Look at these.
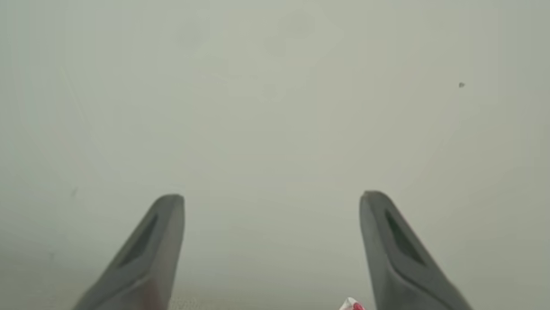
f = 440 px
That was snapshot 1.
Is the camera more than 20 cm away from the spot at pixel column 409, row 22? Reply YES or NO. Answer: YES
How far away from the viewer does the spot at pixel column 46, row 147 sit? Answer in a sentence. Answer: Looking through the camera, the spot at pixel column 46, row 147 is about 48.7 cm away.
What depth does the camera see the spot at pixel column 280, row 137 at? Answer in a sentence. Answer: From the viewpoint of this photo, the spot at pixel column 280, row 137 is 47.1 cm away.
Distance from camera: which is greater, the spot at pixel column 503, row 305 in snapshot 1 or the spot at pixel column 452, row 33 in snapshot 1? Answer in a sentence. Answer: In terms of distance to the camera, between the spot at pixel column 503, row 305 in snapshot 1 and the spot at pixel column 452, row 33 in snapshot 1 the larger belongs to the spot at pixel column 503, row 305 in snapshot 1.
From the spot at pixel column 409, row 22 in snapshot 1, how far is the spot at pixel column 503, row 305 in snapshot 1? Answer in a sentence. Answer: From the spot at pixel column 409, row 22 in snapshot 1 to the spot at pixel column 503, row 305 in snapshot 1 it is 35.9 cm.
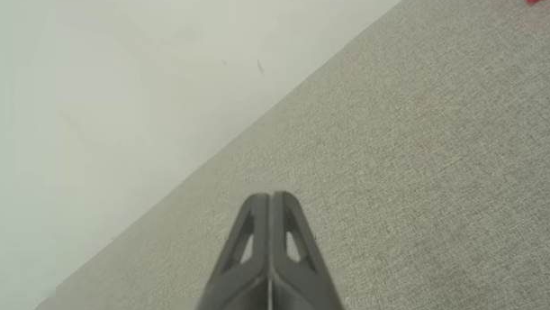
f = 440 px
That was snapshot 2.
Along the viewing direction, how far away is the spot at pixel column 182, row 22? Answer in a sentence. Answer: From the lens, the spot at pixel column 182, row 22 is about 60.1 cm away.
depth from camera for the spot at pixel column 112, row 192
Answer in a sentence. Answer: The picture puts the spot at pixel column 112, row 192 at a depth of 72.4 cm.
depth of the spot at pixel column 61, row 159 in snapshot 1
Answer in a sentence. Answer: The camera's distance to the spot at pixel column 61, row 159 in snapshot 1 comes out to 49.1 cm.
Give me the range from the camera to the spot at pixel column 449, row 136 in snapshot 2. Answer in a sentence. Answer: The distance from the camera to the spot at pixel column 449, row 136 in snapshot 2 is 26.0 cm.
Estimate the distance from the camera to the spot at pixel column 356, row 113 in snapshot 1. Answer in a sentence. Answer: The range from the camera to the spot at pixel column 356, row 113 in snapshot 1 is 45.9 cm.
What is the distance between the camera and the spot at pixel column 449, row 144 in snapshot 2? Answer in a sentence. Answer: Measured from the camera, the spot at pixel column 449, row 144 in snapshot 2 is 25.5 cm away.
